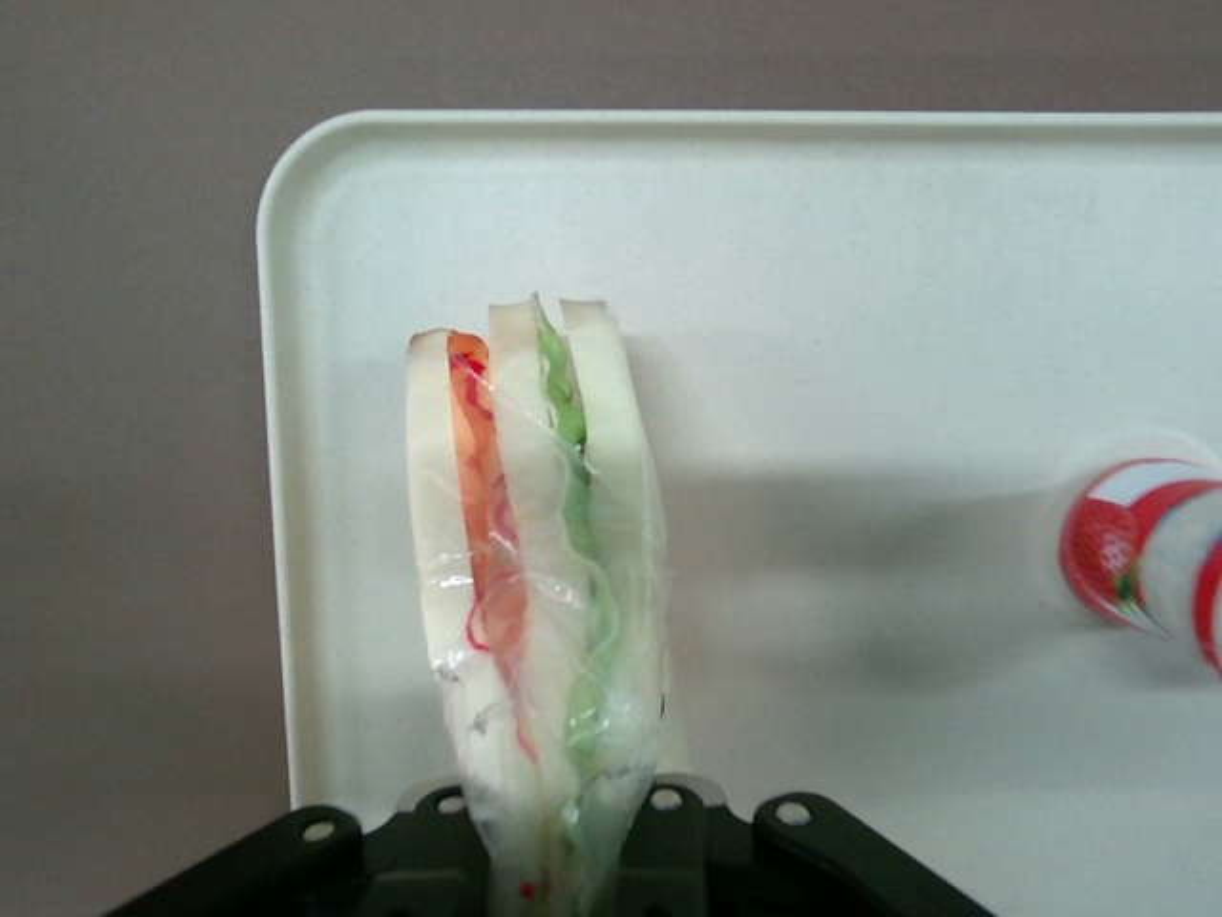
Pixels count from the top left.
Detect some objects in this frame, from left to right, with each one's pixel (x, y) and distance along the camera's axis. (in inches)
white tray: [871, 354], 8.3 in
red and white bottle: [1140, 547], 7.3 in

